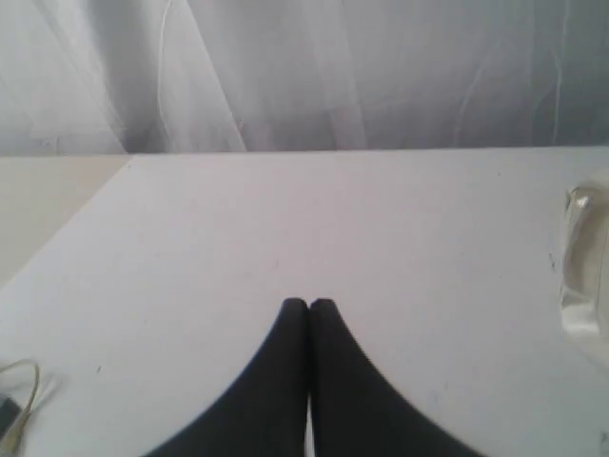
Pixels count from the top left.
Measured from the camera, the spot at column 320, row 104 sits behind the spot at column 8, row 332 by 0.276 metres.
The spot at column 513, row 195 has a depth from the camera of 0.641 metres.
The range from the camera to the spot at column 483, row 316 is 0.488 metres.
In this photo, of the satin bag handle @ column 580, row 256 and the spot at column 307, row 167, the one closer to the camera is the satin bag handle @ column 580, row 256.
